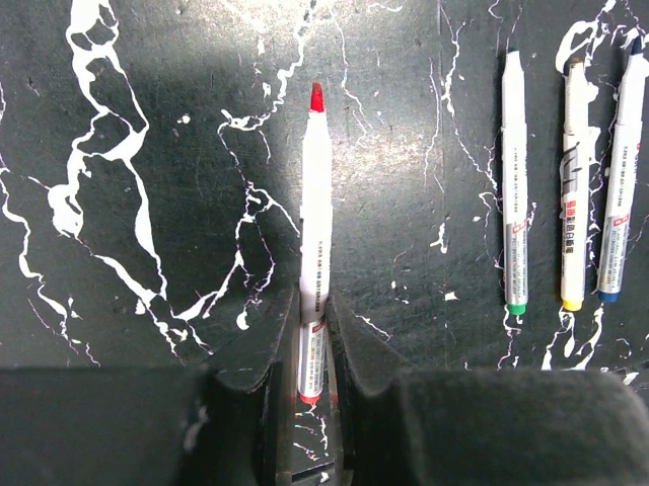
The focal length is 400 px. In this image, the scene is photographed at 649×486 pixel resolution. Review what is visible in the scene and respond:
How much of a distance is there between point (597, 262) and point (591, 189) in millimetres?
47

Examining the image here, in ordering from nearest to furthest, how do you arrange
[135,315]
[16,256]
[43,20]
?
1. [43,20]
2. [16,256]
3. [135,315]

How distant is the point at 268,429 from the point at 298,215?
11.4cm

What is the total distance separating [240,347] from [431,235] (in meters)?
0.12

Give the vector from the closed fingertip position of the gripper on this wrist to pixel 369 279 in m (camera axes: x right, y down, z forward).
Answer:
(0.027, -0.002, 0.042)

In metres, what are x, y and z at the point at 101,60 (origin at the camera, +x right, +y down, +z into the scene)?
(-0.073, -0.063, 0.133)

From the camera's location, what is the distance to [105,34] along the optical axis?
0.13m

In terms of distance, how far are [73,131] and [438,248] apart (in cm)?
16.0

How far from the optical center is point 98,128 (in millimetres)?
141

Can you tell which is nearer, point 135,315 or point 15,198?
point 15,198

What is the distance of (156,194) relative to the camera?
15.4 centimetres

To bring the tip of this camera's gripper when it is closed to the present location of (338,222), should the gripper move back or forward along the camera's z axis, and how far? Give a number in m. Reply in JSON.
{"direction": "forward", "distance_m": 0.026}

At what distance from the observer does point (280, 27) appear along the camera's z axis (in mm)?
140

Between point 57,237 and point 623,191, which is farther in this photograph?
point 623,191

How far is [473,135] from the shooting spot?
17.2 cm

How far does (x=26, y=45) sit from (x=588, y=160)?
0.23 metres

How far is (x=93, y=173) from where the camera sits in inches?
5.76

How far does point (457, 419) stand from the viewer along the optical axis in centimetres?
3.1

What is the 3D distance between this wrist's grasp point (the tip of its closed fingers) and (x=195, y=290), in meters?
0.06

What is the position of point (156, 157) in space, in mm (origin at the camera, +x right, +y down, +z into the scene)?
(-60, -33, 149)

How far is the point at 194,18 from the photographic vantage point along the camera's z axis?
134 mm

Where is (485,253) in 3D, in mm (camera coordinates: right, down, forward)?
(84, 4, 199)

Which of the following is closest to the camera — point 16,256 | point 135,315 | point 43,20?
point 43,20

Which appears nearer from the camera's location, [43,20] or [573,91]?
[43,20]

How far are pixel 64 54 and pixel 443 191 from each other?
15.5 centimetres

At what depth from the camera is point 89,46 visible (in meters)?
0.13

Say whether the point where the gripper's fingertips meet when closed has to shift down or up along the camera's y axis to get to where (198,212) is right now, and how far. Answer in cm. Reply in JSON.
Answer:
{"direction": "up", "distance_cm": 3.2}
